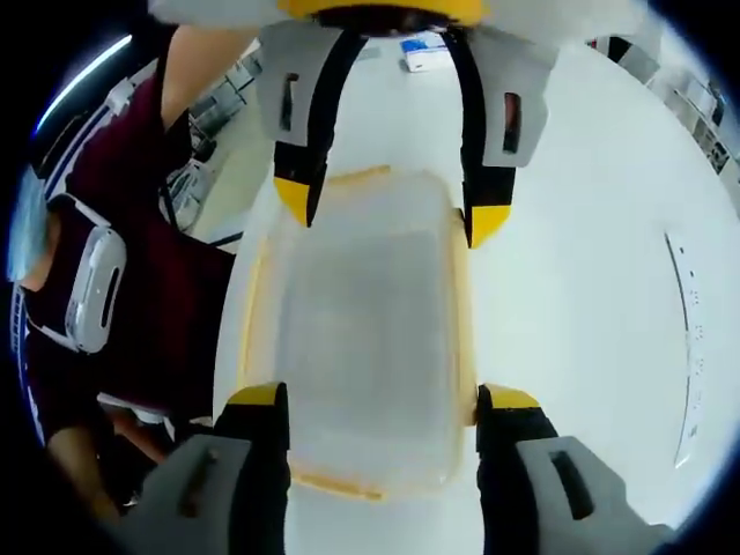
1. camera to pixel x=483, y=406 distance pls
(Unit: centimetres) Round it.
8 centimetres
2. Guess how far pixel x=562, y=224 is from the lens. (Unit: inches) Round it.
7 inches
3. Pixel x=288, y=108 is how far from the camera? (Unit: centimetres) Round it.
8 centimetres
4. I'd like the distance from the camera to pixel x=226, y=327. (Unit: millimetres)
253 millimetres
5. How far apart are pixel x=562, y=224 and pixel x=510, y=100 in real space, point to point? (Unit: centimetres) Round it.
18 centimetres
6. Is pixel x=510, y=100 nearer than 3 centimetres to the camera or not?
no
